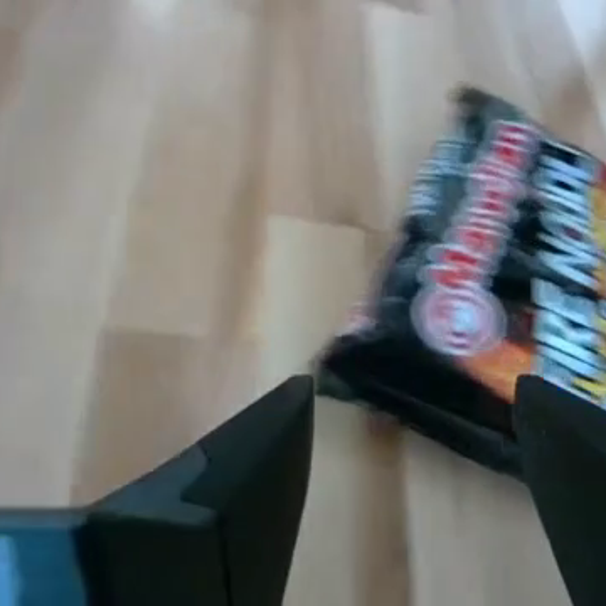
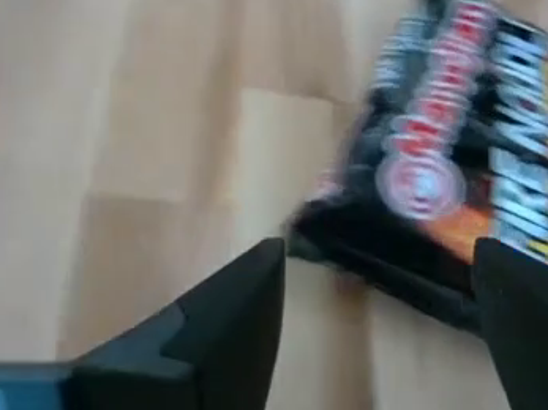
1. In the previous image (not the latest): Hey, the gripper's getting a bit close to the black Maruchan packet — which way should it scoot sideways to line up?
Right.
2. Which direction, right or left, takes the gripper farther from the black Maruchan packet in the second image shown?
Left.
